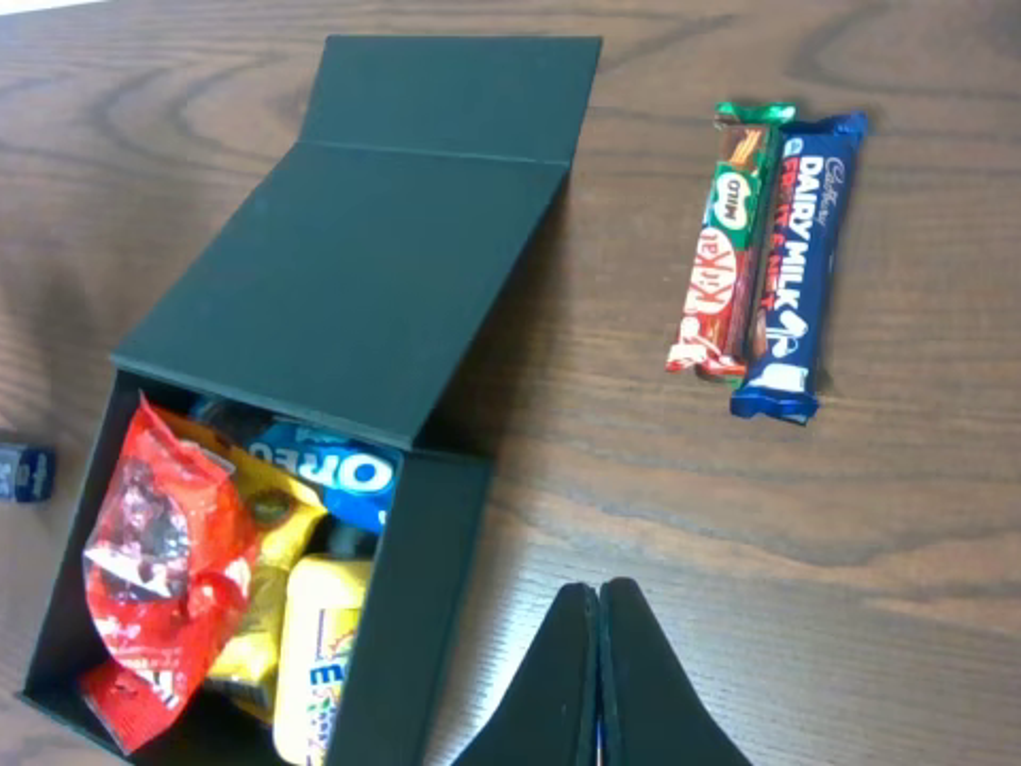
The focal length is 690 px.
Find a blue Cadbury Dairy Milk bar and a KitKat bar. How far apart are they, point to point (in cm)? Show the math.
Blue Cadbury Dairy Milk bar: pixel (819, 145), depth: about 31.6 cm
KitKat bar: pixel (711, 332), depth: about 31.9 cm
Gap across the image: about 9.9 cm
Depth gap = 31.9 - 31.6 = 0.3 cm
Total distance = sqrt(gap across the image^2 + depth gap^2) = sqrt(9.9^2 + 0.3^2) = 9.9 cm
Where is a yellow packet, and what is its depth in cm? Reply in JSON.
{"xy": [281, 501], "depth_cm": 36.9}
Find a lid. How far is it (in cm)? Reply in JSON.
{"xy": [320, 318], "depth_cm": 34.9}
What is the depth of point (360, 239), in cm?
37.8
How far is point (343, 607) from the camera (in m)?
0.323
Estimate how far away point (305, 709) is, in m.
0.317
